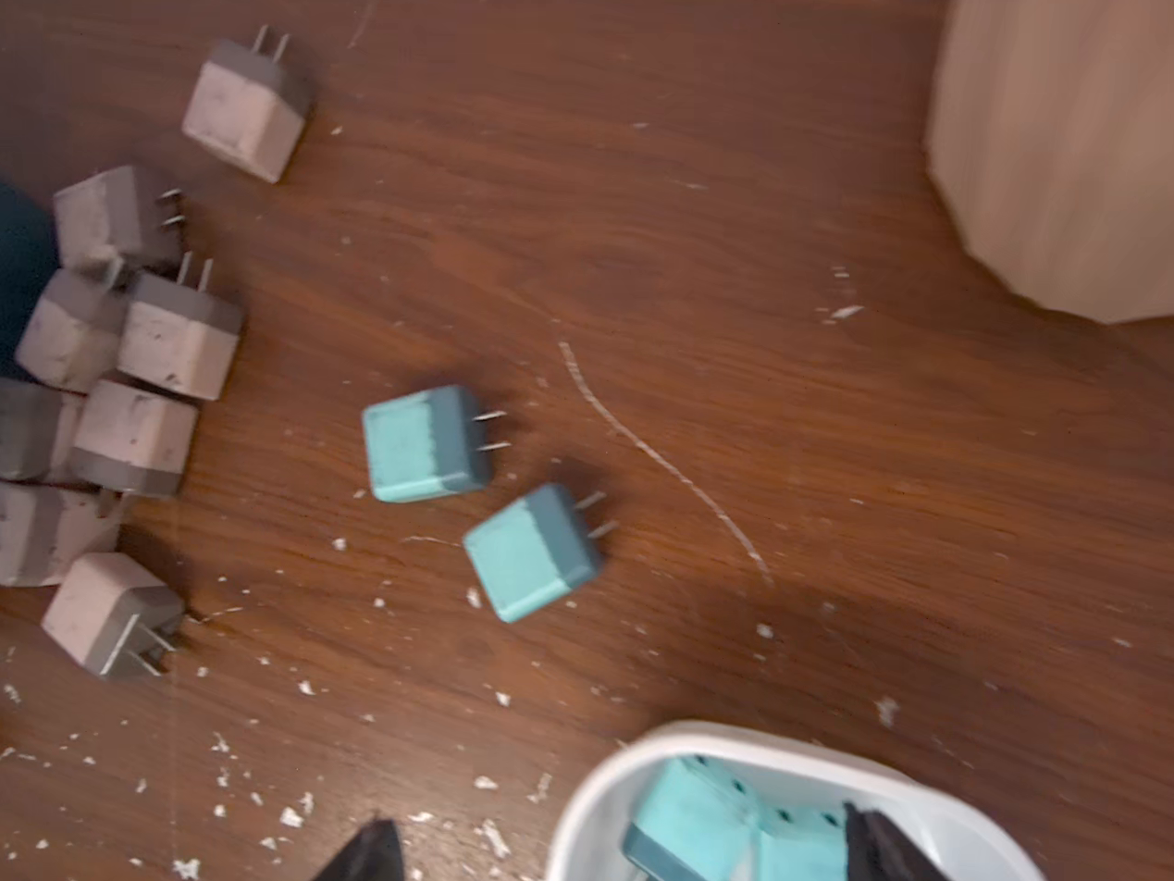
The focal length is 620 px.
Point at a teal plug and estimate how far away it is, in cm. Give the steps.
Location: (424, 432)
Edge pixels: (367, 454), (483, 434)
Span in pixels = sqrt((483 - 367)^2 + (454 - 434)^2) = 118 px
Actual span ≈ 5.0 cm
Distance = focal length * actual span / span in pixels = 620 * 5.0 / 118 = 26.3 cm
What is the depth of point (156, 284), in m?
0.291
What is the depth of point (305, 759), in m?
0.297
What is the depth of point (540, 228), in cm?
28.5
